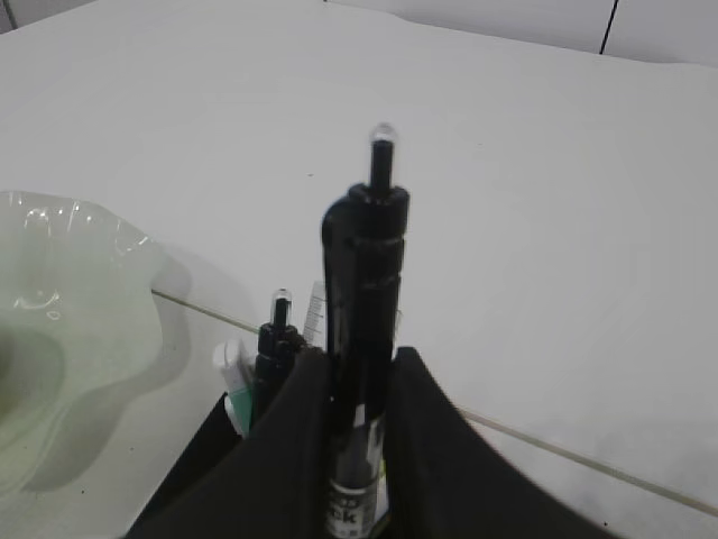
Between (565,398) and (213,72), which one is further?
(213,72)

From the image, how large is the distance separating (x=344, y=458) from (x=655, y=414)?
0.244 m

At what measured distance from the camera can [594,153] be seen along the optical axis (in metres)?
0.509

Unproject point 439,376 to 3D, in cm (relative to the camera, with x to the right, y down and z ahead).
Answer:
(4.4, 7.3, 31.4)

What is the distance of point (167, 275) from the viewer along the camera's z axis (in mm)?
374

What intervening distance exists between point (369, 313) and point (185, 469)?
0.097 metres

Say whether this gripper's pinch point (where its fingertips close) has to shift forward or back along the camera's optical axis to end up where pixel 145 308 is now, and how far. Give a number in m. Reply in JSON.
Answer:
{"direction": "forward", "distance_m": 0.165}

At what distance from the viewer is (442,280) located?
375 mm

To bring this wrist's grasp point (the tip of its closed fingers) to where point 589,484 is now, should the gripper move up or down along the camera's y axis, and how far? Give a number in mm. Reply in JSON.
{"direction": "down", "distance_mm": 88}

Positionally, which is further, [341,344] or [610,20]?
[610,20]

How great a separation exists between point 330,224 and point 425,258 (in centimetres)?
29.5

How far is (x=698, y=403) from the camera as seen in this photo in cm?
30.2

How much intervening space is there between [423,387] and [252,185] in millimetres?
383

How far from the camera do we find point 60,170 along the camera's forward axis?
47.1 centimetres

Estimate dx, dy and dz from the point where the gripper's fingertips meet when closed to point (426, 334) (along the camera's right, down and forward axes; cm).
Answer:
(4.1, 2.7, 21.7)

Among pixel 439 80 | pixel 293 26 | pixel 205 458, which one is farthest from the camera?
pixel 293 26

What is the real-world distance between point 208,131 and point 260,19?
0.324m

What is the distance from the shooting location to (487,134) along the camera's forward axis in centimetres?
53.4

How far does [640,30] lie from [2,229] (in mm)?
702

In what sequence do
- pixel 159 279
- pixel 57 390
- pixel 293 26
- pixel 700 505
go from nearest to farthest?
pixel 700 505 < pixel 57 390 < pixel 159 279 < pixel 293 26

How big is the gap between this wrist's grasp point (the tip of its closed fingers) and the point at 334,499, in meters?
0.031

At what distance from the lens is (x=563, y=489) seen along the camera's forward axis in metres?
0.265

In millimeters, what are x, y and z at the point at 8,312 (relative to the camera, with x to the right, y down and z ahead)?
(-214, 39, 337)

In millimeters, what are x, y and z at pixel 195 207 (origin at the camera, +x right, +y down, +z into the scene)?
(-130, -32, 433)

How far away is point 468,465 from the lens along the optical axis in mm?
74

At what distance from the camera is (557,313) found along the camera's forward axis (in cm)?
35.3

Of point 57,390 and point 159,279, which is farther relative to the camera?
point 159,279
